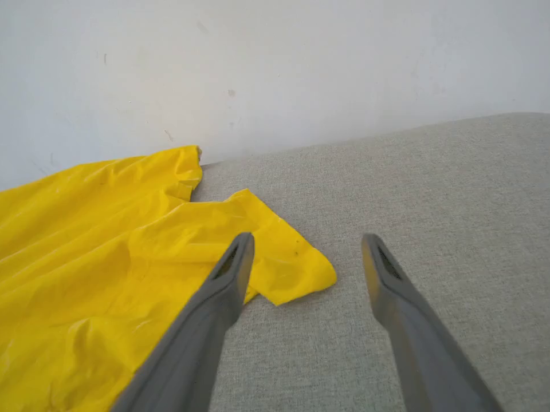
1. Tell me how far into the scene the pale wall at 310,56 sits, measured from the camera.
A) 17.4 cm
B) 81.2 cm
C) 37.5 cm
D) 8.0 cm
C
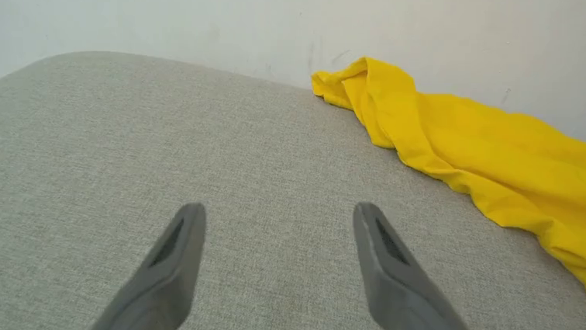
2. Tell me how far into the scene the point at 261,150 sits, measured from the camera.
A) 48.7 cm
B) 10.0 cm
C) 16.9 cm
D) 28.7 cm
D
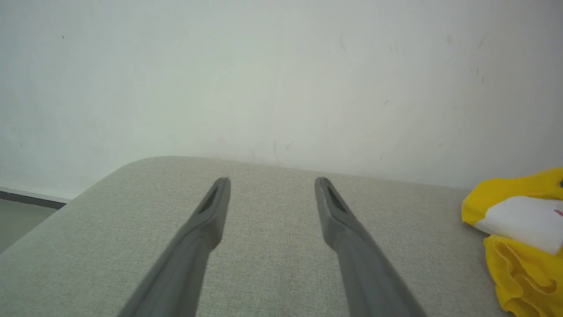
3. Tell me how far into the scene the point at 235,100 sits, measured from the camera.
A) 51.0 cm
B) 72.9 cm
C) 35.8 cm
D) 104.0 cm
A
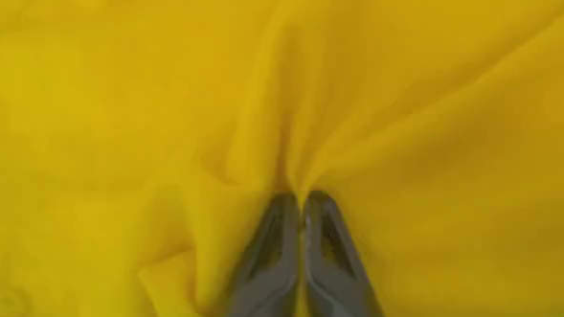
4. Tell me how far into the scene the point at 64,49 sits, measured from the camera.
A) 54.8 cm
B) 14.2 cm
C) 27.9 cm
B
